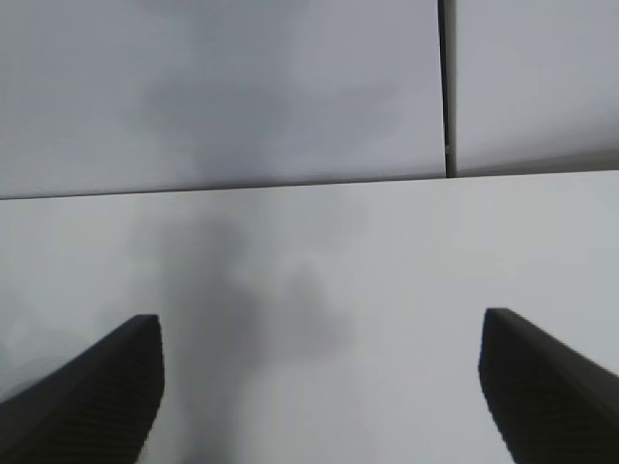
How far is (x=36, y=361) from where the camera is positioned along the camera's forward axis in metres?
0.436

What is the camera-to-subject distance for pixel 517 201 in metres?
0.415

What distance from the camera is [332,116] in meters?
0.434

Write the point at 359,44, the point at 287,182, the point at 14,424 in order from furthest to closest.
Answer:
the point at 287,182
the point at 359,44
the point at 14,424

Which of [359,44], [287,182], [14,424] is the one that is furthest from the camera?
[287,182]

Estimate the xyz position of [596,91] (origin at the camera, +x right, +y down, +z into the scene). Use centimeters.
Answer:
(23.9, -10.3, 40.7)

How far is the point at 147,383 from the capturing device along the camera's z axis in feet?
0.358

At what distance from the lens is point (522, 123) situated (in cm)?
43.9

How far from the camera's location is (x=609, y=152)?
1.545ft

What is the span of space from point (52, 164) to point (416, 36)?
38.1cm

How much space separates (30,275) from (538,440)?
0.493 metres

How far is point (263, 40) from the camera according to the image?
1.202ft

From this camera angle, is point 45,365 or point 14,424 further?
point 45,365

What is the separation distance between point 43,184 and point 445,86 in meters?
0.431

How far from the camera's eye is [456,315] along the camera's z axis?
381mm

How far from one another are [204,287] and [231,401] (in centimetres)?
9.9

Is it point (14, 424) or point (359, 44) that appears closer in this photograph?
point (14, 424)

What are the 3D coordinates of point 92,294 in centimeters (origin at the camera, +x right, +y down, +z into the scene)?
(-20.1, 7.3, 45.1)

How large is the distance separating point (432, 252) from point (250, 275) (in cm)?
15.9

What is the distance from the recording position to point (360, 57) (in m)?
0.378

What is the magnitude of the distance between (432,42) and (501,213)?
15.4 centimetres

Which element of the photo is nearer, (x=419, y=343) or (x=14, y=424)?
(x=14, y=424)

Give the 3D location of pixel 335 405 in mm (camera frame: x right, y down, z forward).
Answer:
(19, 144, 369)
